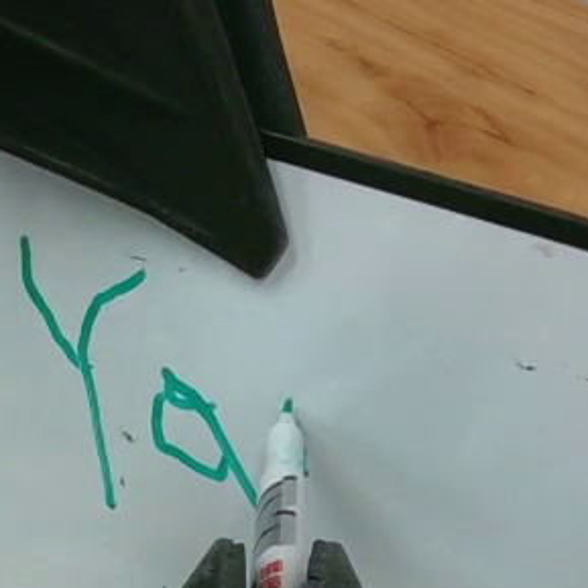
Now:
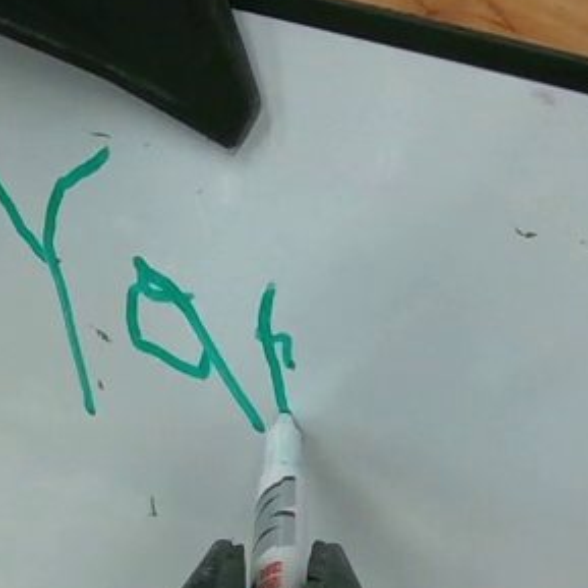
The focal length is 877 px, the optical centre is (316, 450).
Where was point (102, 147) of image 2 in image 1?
[139, 269]
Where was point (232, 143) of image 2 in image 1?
[260, 274]
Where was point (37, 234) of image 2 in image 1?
[72, 342]
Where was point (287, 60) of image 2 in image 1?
[314, 203]
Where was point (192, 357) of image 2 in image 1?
[211, 460]
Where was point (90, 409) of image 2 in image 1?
[110, 503]
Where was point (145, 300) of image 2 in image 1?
[170, 407]
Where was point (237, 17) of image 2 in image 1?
[270, 167]
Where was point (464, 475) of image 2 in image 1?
[464, 577]
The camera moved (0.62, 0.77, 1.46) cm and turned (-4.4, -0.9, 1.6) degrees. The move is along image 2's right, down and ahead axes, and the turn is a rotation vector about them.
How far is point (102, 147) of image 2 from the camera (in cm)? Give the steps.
In image 1: (139, 269)
Lens distortion: small
Corrected for the turn = (139, 269) rotated by (4.4, 0.9, -1.6) degrees = (144, 203)
Disparity in y = 203 - 147 = 56 px
Pixels from centre = 203 - 450 = -247 px
Depth = (focal length · move down - pixels from centre · move ahead) / disparity = (877 · 0.77 - (-247) · 1.46) / 56 = (675.29 - (-360.62)) / 56 = 1035.91 / 56 = 18.5 cm
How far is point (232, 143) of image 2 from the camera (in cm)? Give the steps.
In image 1: (260, 274)
Lens distortion: small
Corrected for the turn = (260, 274) rotated by (4.4, 0.9, -1.6) degrees = (267, 204)
Disparity in y = 204 - 143 = 61 px
Pixels from centre = 204 - 450 = -246 px
Depth = (focal length · move down - pixels from centre · move ahead) / disparity = (877 · 0.77 - (-246) · 1.46) / 61 = (675.29 - (-359.16)) / 61 = 1034.45 / 61 = 17.0 cm
